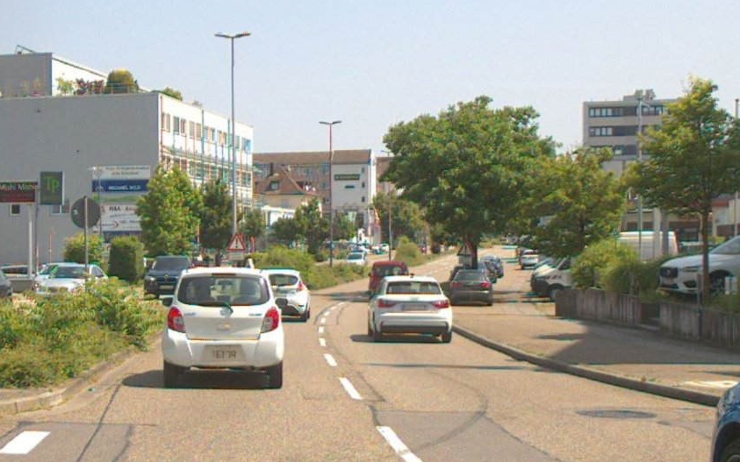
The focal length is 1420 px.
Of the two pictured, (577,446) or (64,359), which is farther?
(64,359)

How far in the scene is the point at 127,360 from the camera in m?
23.2

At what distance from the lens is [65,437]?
12.8m

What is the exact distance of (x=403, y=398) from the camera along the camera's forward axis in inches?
697

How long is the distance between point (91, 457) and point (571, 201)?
36640mm

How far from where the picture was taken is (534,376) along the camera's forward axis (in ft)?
70.8

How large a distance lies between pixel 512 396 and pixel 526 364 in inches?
259

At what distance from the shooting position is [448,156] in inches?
2506

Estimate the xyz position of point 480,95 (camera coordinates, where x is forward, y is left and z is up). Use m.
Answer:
(76.77, -5.80, 6.84)

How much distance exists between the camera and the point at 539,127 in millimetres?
67058

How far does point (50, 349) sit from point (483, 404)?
5.45 m

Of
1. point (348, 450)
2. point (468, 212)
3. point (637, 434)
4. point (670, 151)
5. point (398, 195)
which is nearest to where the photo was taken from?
point (348, 450)

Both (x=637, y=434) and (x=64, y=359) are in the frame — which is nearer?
(x=637, y=434)

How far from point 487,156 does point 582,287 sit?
66.5 feet

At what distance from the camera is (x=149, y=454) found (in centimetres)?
1170

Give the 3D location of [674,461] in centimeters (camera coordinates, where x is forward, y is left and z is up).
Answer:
(1212, -251, -183)

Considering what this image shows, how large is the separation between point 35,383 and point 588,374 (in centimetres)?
929

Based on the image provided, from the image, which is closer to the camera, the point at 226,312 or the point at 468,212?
the point at 226,312

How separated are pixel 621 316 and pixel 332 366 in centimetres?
1630

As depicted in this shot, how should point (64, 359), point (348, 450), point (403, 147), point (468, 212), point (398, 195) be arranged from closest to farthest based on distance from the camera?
point (348, 450) → point (64, 359) → point (468, 212) → point (403, 147) → point (398, 195)

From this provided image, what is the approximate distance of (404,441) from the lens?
13304 mm

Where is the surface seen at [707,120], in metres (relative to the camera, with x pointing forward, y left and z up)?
(32.29, -7.37, 2.31)

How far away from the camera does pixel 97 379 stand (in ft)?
62.0
